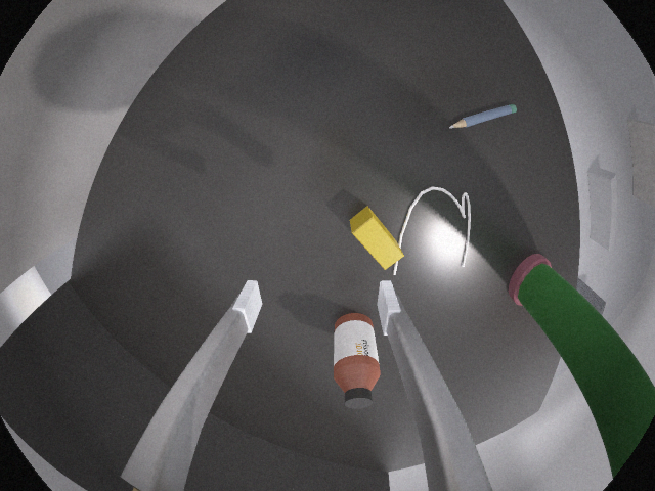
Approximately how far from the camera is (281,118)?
204 millimetres

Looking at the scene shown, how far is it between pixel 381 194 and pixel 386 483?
5.787ft

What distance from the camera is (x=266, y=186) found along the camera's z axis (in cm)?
23.5

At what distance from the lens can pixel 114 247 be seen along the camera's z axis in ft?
0.914

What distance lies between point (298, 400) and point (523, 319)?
19.83 inches

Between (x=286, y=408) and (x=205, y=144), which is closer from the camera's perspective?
(x=205, y=144)

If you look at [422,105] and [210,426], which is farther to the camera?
[210,426]

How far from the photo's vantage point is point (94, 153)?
0.289 metres

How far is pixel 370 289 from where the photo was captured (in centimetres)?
28.8

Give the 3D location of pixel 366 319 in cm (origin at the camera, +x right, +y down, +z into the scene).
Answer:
(5.4, 10.1, 29.9)

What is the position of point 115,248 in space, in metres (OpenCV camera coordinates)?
(-0.370, 0.004, 0.279)

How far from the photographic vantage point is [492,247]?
255 millimetres

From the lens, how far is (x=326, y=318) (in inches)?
12.26

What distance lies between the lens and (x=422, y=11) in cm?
13.9

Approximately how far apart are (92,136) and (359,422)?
3.033 feet

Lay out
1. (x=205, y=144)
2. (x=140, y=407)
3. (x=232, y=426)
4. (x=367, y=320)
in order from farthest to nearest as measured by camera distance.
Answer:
(x=232, y=426) > (x=140, y=407) > (x=367, y=320) > (x=205, y=144)

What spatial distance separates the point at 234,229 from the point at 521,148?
1.220ft
